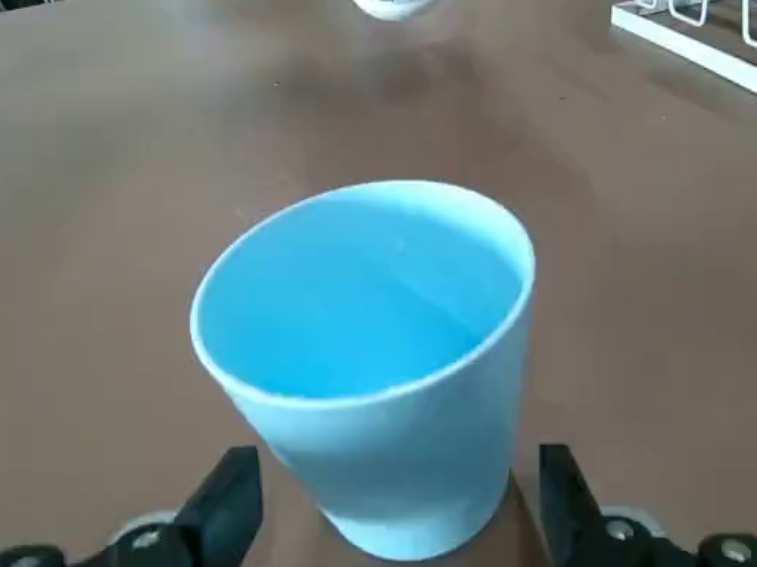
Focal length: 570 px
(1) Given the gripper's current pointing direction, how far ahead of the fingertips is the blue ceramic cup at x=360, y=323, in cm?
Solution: 2.1
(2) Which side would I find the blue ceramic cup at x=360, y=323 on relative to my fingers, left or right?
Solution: left
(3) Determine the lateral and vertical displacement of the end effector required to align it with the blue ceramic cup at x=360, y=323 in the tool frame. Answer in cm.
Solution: left 1.4 and up 3.3
